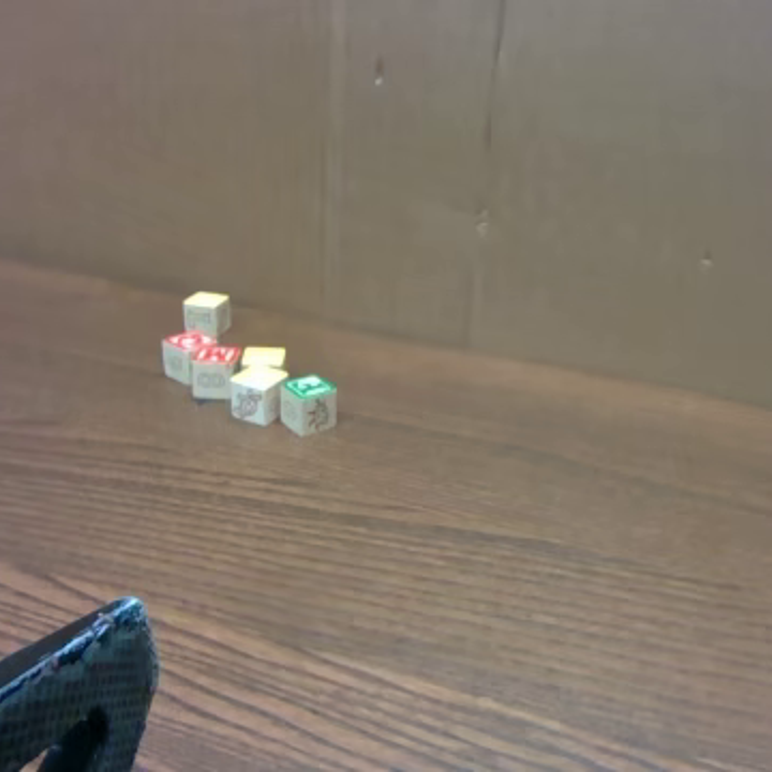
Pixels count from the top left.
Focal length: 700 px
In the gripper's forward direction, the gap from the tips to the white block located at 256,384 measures 367 mm.
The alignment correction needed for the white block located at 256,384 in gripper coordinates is 162 mm left and 131 mm down.
